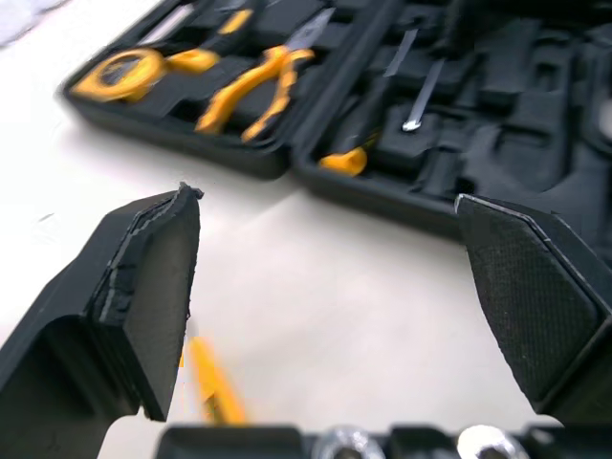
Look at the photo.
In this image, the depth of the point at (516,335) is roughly 3 inches.
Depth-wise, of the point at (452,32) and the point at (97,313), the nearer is the point at (97,313).
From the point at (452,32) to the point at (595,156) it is 5 inches.
